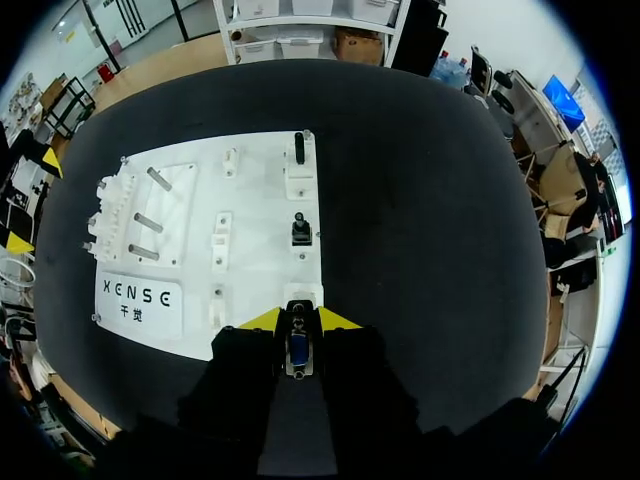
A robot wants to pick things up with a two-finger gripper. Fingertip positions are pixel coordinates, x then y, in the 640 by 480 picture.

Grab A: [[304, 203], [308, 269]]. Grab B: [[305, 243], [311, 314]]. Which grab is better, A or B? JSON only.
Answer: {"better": "A", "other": "finger_hits_object"}

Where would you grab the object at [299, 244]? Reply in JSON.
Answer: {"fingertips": [[281, 232], [325, 239]]}

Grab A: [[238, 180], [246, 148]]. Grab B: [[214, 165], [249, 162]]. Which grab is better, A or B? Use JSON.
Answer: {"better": "B", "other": "slips"}

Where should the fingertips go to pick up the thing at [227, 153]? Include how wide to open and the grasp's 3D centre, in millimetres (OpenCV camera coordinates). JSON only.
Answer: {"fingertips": [[217, 162], [246, 159]], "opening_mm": 35, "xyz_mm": [-85, -81, 214]}

